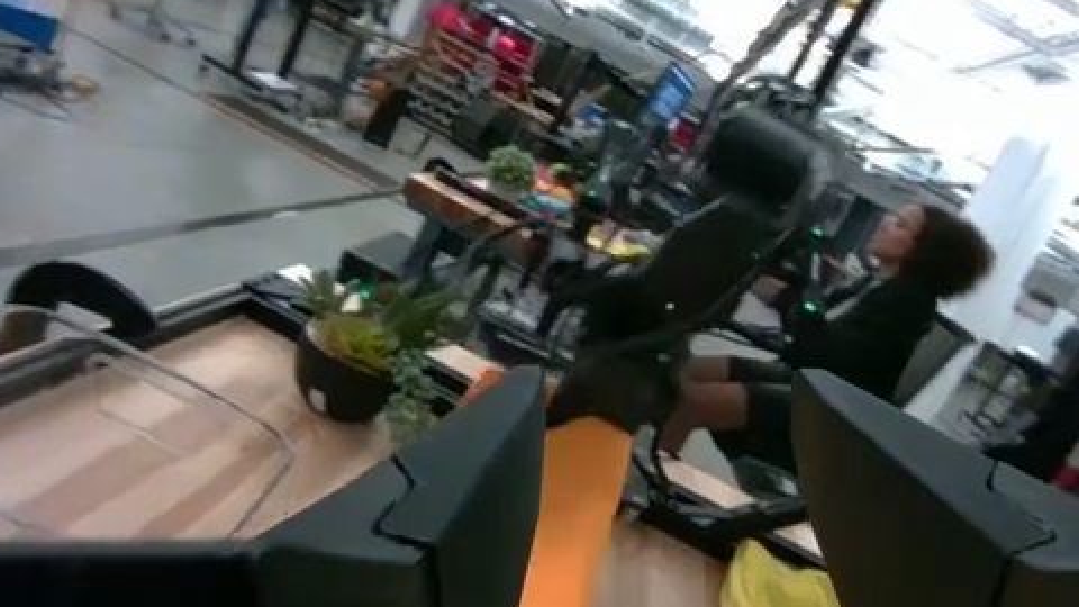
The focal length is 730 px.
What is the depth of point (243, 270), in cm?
282.5
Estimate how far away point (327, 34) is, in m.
5.227
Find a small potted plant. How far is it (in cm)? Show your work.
Position in the image: (374, 327)
Opposite edges: (358, 421), (381, 285)
Size in the image = sqrt((381 - 358)**2 + (421 - 285)**2) = 138 px
Actual size ~ 12.0 cm
Depth = focal length * actual size / size in the image = 730 * 12.0 / 138 = 63.5 cm
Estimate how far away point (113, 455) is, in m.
0.449
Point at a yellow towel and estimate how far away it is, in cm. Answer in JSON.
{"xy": [778, 599], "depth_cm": 62.8}
